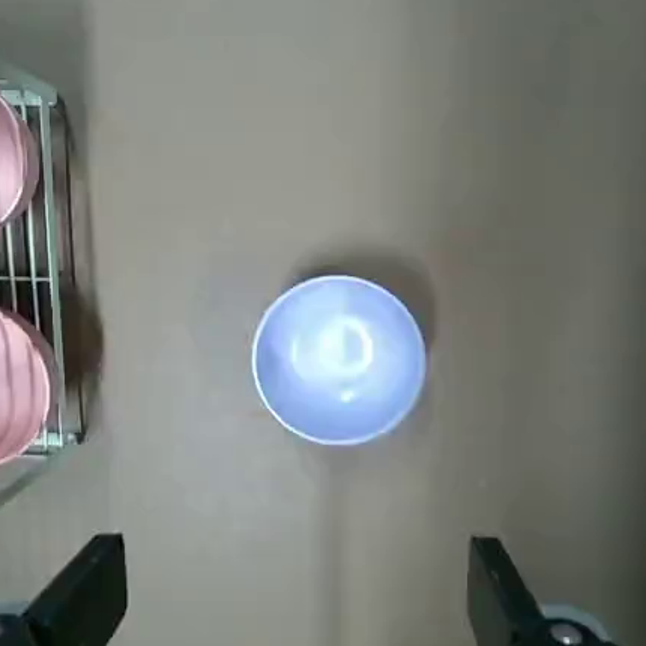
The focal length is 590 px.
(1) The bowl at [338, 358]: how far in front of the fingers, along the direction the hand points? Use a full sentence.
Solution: The forward offset of the bowl at [338, 358] from the gripper's fingertips along the gripper's axis is 35.7 centimetres.
